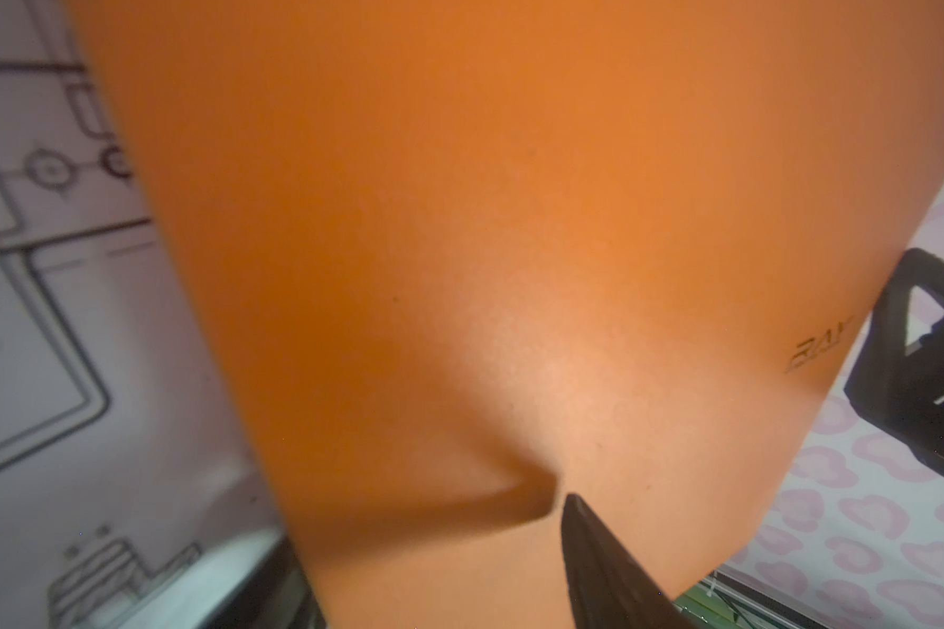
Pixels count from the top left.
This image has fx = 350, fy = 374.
On which side, left or right, of the fingers is the drawing sheet located at (x=35, y=270)?
=> left
Where along the depth axis is the drawing sheet located at (x=35, y=270), counting from the camera, in cm? A rough figure will do. Write numbers in words.
=> four centimetres
wrist camera vertical offset from the gripper's centerline to the drawing sheet located at (x=35, y=270)
(Unit: cm) A rough figure will do. Write numbers in words.
=> up by seven centimetres
